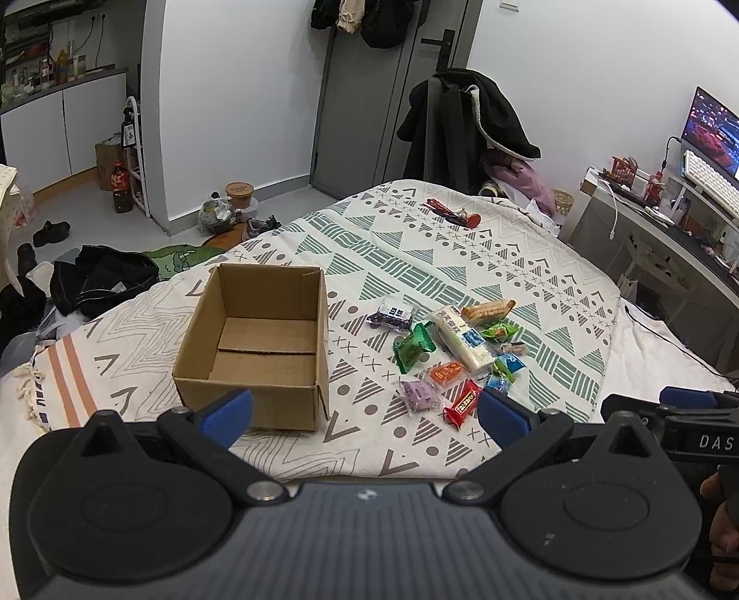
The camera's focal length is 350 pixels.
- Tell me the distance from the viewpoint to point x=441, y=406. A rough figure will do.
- ~0.4 metres.
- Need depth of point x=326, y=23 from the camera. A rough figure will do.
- ~1.2 metres.
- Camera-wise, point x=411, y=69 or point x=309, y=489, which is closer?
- Point x=309, y=489.
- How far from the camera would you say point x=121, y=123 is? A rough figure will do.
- ~1.7 metres.
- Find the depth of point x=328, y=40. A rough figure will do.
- ~1.4 metres.
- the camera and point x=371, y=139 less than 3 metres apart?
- Yes.
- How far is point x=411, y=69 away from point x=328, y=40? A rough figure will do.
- ~0.5 metres.
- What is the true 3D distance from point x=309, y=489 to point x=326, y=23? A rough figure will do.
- ~1.8 metres.
